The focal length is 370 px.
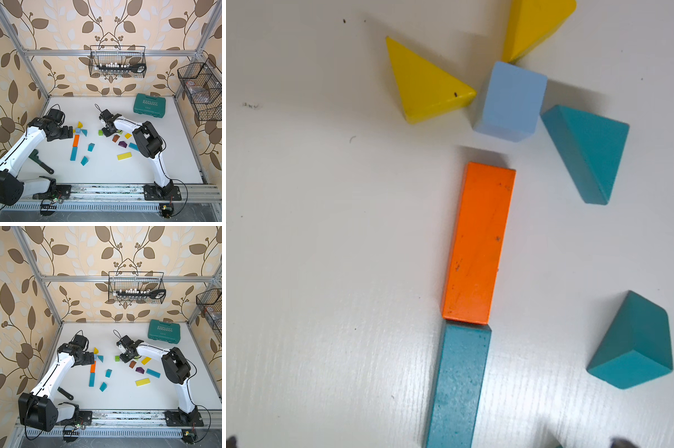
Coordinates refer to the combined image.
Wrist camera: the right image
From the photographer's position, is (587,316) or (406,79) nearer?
(406,79)

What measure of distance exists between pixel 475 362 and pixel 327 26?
0.207 meters

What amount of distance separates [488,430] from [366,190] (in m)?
0.170

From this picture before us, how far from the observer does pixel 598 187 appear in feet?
0.702

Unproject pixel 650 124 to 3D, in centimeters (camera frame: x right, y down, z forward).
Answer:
(12.1, -5.6, 24.3)

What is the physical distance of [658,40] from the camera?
0.239 metres

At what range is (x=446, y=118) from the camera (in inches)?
9.09

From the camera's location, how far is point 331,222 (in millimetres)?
228

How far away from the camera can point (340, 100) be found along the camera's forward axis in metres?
0.223

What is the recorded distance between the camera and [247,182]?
0.724 feet

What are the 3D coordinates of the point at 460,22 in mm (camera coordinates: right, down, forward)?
(5, -110, 227)

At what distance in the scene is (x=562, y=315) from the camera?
0.247 meters

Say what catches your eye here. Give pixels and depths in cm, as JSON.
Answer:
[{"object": "teal wedge", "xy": [589, 152], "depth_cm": 21.1}, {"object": "teal bar", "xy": [459, 395], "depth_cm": 23.0}, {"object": "orange bar", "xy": [478, 242], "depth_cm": 22.4}, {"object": "pale-blue cube", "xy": [511, 100], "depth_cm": 20.4}]

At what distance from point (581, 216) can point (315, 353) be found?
18.9 cm

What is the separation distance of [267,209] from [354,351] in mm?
101

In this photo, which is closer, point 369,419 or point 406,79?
point 406,79

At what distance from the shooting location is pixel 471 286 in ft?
0.740

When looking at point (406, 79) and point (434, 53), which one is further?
point (434, 53)
